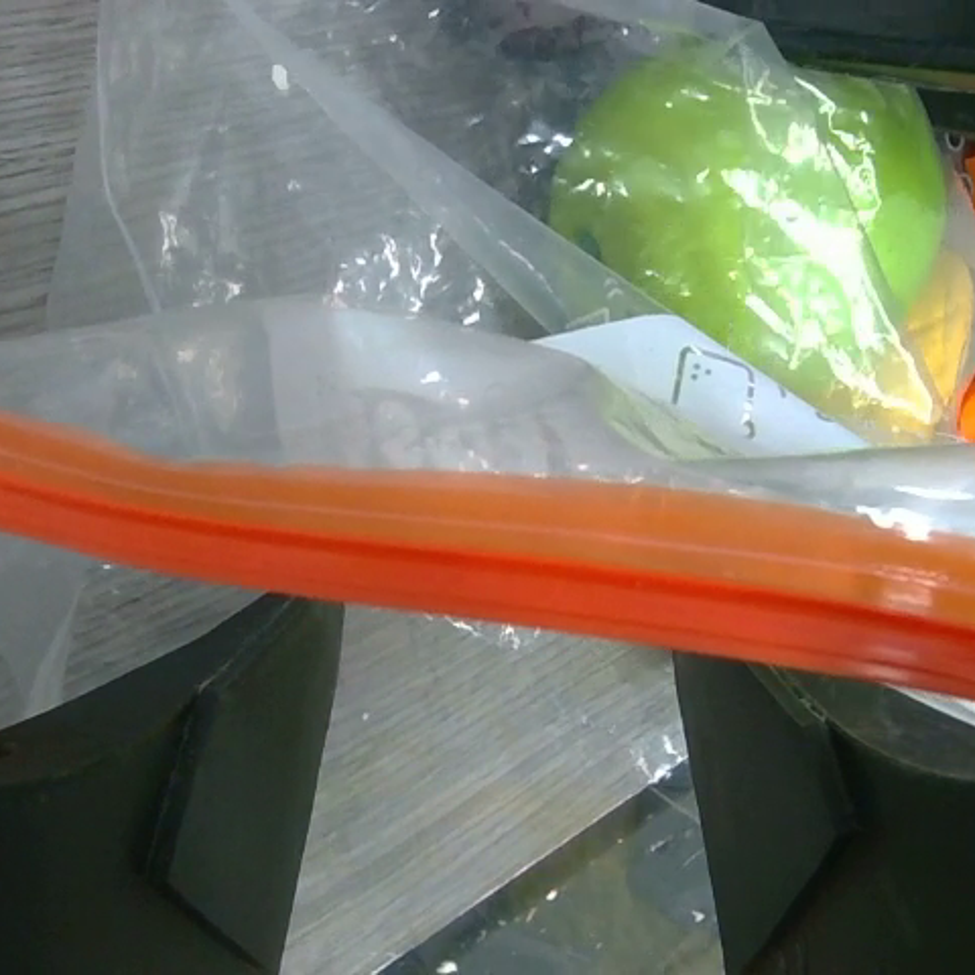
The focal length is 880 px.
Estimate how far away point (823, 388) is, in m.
0.18
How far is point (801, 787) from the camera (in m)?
0.09
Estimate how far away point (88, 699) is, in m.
0.09
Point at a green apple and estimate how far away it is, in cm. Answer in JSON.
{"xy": [748, 181], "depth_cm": 17.3}
